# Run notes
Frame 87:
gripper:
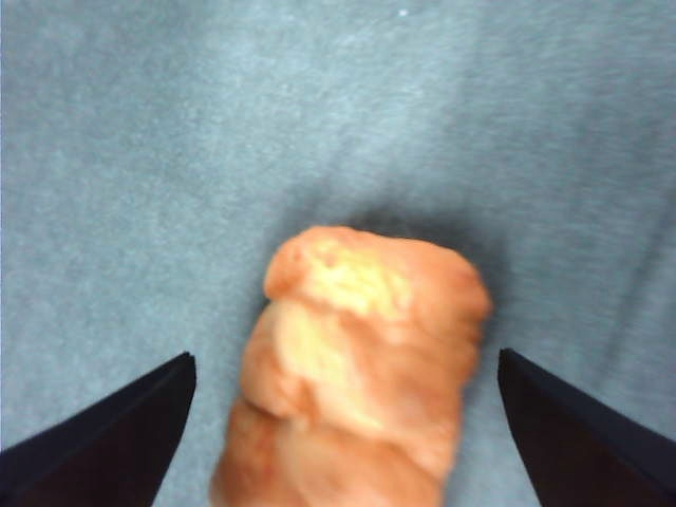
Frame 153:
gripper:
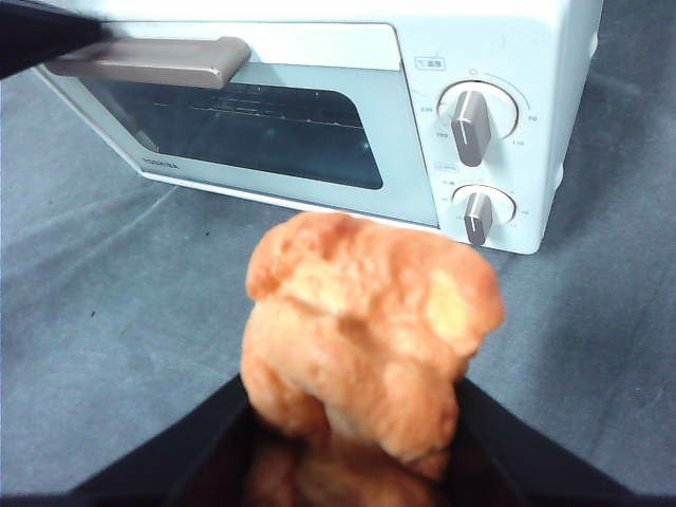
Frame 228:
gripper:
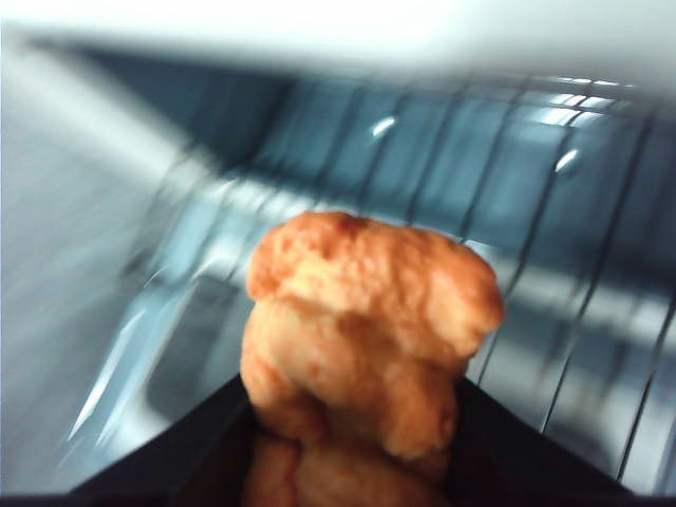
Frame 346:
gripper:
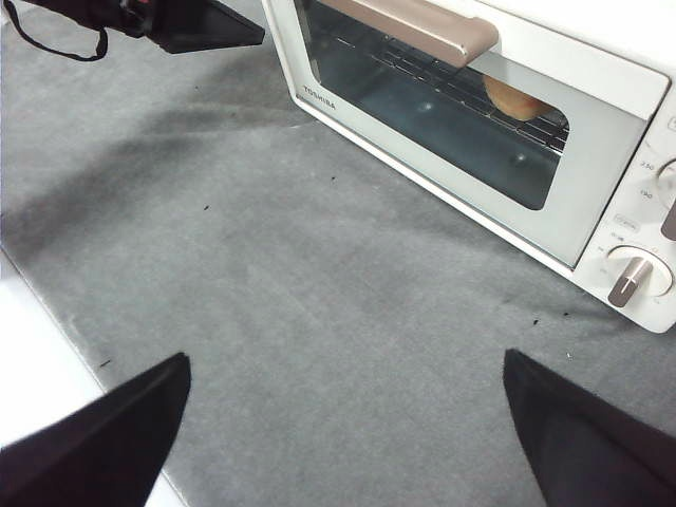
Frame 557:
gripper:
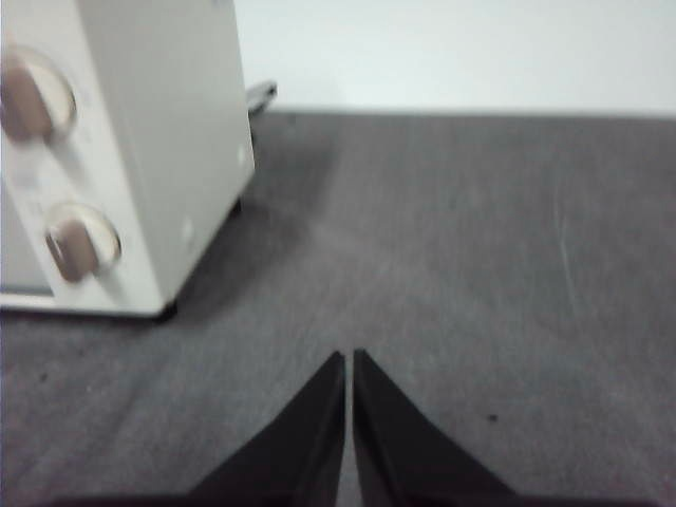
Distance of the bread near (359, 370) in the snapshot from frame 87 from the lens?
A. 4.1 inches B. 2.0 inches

A.

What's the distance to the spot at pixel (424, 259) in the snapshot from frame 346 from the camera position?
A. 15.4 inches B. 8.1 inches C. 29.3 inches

A.

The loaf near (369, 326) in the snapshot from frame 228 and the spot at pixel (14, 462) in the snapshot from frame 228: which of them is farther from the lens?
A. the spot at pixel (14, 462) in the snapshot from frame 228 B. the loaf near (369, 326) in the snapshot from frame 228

A.

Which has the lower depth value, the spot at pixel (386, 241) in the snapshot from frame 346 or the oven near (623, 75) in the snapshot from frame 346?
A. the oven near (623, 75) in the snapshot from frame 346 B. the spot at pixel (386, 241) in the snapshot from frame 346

A.

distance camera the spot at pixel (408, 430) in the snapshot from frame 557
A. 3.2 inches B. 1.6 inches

A.

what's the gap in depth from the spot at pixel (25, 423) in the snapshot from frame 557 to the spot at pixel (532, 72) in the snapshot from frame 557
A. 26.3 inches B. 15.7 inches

B.

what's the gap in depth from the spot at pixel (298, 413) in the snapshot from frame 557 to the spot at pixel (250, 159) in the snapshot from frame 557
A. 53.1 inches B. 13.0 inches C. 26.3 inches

B.

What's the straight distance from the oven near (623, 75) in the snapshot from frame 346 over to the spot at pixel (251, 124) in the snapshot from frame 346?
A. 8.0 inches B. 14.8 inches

B.

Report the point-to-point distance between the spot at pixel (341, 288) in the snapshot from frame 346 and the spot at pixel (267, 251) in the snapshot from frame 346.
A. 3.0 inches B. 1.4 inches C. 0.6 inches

A.

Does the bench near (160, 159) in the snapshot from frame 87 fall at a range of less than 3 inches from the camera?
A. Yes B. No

B.

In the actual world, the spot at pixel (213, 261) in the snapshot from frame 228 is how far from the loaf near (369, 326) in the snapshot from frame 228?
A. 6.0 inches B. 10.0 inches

B.

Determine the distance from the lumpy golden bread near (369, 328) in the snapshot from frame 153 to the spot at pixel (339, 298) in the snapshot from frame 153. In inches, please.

0.3 inches

